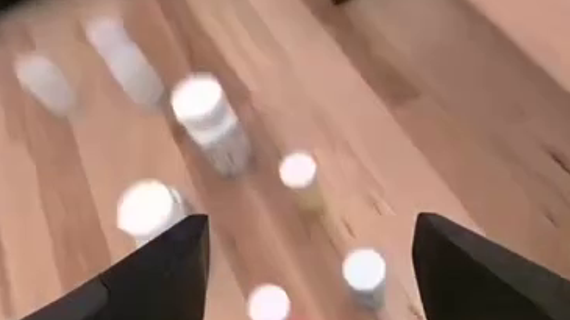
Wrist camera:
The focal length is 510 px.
Is the small white-capped bottle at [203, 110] too far for the gripper's fingertips, given they can travel 10 cm at most? Yes or no?
Answer: Yes
In the frame, which way do you look from the pale round cap at [269, 305] to find the small white-capped bottle: down or up?
Answer: up
